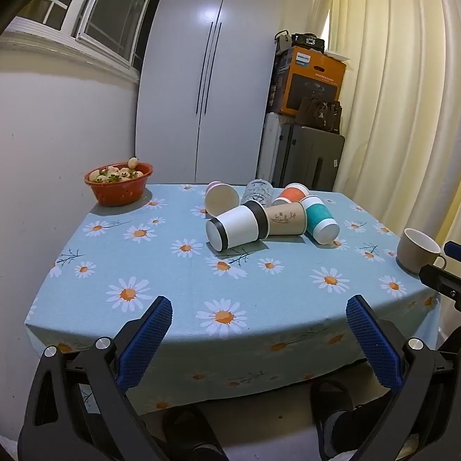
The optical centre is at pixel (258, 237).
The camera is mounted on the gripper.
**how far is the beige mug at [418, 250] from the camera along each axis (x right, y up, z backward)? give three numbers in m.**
0.315, -0.026, -0.355

